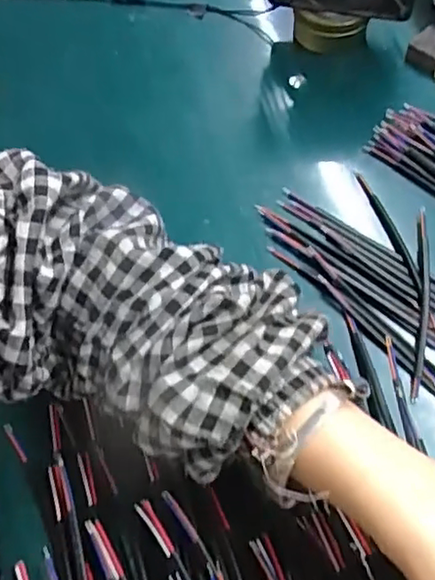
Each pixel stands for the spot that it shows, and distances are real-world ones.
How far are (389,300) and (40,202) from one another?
242 mm

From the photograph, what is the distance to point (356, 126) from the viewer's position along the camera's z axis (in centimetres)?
56.2

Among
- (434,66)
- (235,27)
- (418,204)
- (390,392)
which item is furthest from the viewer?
(235,27)

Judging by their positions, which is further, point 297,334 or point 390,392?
point 390,392

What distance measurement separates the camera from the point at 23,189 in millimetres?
255

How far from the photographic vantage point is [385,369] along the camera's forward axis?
0.374 m

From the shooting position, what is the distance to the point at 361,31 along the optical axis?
0.500m

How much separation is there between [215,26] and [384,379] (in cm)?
35.8

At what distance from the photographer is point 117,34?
54.6cm

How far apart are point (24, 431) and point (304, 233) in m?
0.225

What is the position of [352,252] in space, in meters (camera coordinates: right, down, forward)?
(0.094, -0.026, 0.420)

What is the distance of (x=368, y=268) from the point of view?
0.412 metres

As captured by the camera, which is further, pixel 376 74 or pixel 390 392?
pixel 376 74

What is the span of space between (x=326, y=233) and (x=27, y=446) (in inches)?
9.44

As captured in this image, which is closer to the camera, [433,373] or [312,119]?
[433,373]

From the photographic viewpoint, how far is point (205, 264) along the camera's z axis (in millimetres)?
277

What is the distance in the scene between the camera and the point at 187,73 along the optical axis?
1.725 feet

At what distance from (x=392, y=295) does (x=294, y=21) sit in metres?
0.258

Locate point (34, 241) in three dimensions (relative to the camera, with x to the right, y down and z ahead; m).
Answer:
(-0.072, -0.019, 0.244)

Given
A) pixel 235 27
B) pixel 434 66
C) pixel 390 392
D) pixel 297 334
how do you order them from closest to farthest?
pixel 297 334 < pixel 390 392 < pixel 434 66 < pixel 235 27

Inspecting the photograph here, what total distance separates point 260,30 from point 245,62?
0.042 m

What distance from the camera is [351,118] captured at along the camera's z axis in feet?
1.841

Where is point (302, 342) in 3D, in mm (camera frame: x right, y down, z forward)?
(36, 22, 252)
